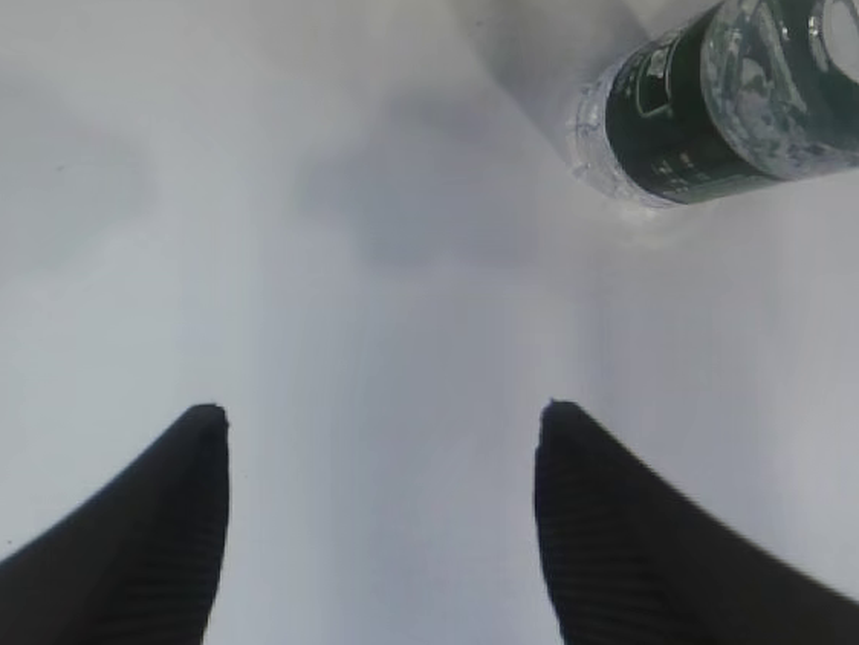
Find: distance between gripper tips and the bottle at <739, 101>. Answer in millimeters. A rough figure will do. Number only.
135
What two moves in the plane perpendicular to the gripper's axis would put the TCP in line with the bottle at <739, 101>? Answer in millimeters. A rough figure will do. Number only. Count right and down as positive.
[90, -41]
